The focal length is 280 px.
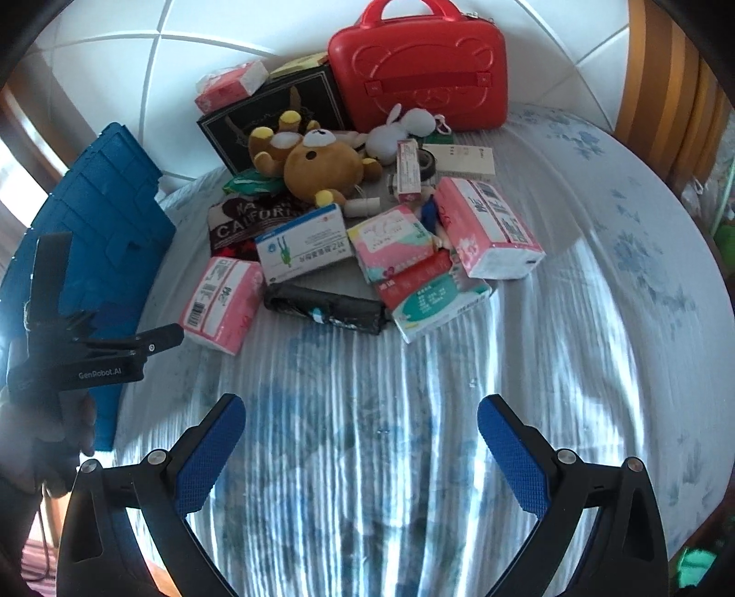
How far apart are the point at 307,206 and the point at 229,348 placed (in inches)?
9.52

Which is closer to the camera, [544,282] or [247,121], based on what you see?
[544,282]

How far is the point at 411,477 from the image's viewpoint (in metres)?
0.22

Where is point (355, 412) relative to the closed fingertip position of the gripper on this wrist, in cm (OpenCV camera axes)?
(-1.3, 6.0, 13.0)

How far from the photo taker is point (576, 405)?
20.5cm

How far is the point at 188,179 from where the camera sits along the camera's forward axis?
624 millimetres

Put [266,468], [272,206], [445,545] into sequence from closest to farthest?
[445,545] → [266,468] → [272,206]

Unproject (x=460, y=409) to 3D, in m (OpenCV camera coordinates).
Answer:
(0.088, 0.091, 0.242)

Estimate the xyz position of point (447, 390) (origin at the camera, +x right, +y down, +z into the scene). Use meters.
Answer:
(0.076, 0.074, 0.252)

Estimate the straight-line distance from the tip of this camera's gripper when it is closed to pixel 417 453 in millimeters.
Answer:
141

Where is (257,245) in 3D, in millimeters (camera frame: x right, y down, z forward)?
(-153, -93, 355)

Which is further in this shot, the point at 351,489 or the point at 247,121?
the point at 247,121

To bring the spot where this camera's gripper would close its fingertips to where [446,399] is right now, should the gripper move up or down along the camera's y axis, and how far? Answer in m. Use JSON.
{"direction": "down", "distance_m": 0.045}

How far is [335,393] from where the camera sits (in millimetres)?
272

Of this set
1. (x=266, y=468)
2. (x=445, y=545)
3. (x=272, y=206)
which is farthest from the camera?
(x=272, y=206)

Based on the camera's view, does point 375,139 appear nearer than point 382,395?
No

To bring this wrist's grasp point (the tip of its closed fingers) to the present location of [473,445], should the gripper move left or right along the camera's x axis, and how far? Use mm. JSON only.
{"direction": "right", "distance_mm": 96}

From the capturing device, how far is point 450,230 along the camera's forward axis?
302 millimetres

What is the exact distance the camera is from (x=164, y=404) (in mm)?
313

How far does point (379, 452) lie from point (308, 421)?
7.9 centimetres

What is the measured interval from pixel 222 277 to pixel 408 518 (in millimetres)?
349

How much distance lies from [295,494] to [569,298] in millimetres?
366

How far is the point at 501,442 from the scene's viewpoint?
0.295 feet

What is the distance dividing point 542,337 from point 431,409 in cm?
13.8

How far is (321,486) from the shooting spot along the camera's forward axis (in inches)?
9.18

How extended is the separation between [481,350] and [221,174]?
73.4cm

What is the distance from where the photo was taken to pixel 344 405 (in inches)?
10.41
